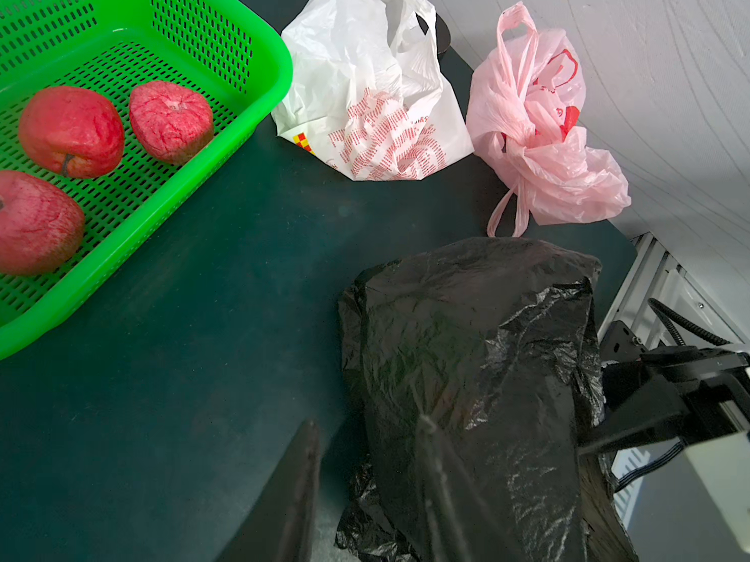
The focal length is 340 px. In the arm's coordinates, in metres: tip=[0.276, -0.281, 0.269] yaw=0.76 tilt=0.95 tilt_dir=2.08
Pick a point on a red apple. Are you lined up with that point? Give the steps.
Red apple: at (16, 224)
Spot straight below the gripper: (283, 426)
Offset right in the image ≈ -0.209 m
Offset up in the image ≈ 0.126 m
Image right, in the arm's axes = (cos(yaw), sin(yaw)) = (cos(0.76), sin(0.76)) = (0.725, 0.689)
Image up, in the arm's axes = (-sin(yaw), cos(yaw)) = (-0.689, 0.725)
Move = offset right * image right + offset up * image up = -0.209 * (0.725, 0.689) + 0.126 * (-0.689, 0.725) = (-0.238, -0.053) m
New position = tip + move = (0.276, -0.281) + (-0.238, -0.053) = (0.038, -0.334) m
Length of the move = sqrt((-0.238)^2 + (-0.053)^2) = 0.244 m
Lined up (within 0.02 m)? 0.244 >= 0.02, so no
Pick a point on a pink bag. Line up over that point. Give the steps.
Pink bag: at (565, 180)
Spot straight below the gripper: (283, 426)
Offset right in the image ≈ 0.262 m
Offset up in the image ≈ 0.224 m
Image right, in the arm's axes = (cos(yaw), sin(yaw)) = (cos(0.76), sin(0.76)) = (0.725, 0.689)
Image up, in the arm's axes = (-sin(yaw), cos(yaw)) = (-0.689, 0.725)
Move = offset right * image right + offset up * image up = 0.262 * (0.725, 0.689) + 0.224 * (-0.689, 0.725) = (0.036, 0.343) m
New position = tip + move = (0.276, -0.281) + (0.036, 0.343) = (0.312, 0.062) m
Length of the move = sqrt(0.036^2 + 0.343^2) = 0.345 m
Lined up before moving (within 0.02 m)? 0.345 >= 0.02, so no
